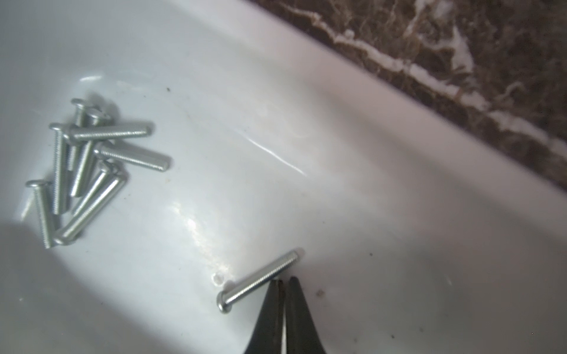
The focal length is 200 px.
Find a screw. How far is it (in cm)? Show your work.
Location: (227, 298)
Edges: (218, 306), (293, 250)
Size in the image = sqrt((293 - 218)^2 + (306 - 250)^2) = 94 px
Actual size ≈ 4.6 cm
Distance = focal length * actual size / size in the image = 200 * 4.6 / 94 = 9.8 cm
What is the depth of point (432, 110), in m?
0.092
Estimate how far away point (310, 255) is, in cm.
9.6
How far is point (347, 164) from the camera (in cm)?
9.5
